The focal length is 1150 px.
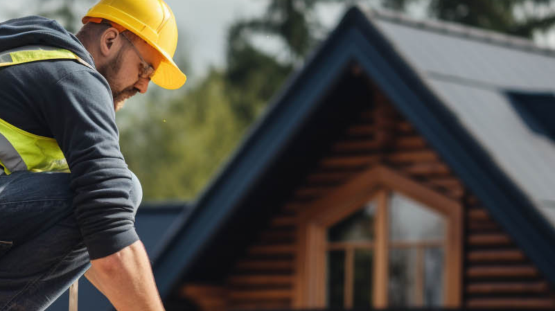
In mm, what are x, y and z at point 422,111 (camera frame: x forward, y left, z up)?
(12029, -1499, 453)

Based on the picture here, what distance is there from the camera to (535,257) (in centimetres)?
1073

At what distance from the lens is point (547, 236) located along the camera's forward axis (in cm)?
1064

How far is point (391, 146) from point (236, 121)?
3130cm

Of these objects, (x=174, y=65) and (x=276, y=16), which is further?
(x=276, y=16)

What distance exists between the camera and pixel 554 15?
2849 cm

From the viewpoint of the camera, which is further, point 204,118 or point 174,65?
point 204,118

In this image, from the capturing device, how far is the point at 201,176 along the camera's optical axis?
4833cm

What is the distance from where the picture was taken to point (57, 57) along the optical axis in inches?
149

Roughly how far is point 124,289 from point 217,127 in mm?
44254

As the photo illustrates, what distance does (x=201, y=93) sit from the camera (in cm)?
5221

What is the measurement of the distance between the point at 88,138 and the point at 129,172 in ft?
0.76

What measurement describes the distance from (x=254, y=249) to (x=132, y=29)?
11434mm

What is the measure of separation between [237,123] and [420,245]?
31493 millimetres

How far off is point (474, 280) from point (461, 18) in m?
23.6

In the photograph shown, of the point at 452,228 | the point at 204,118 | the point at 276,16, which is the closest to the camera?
the point at 452,228

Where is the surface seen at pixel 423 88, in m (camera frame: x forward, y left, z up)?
(11.96, -1.50, 0.69)

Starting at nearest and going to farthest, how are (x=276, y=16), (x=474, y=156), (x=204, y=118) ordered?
(x=474, y=156) → (x=276, y=16) → (x=204, y=118)

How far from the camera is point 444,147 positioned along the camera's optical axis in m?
11.8

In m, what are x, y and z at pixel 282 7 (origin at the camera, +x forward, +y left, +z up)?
(38.85, -0.16, 5.01)

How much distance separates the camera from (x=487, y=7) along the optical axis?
35.9 metres

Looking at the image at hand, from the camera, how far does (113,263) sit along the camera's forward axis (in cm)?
358

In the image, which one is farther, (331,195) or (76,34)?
(331,195)
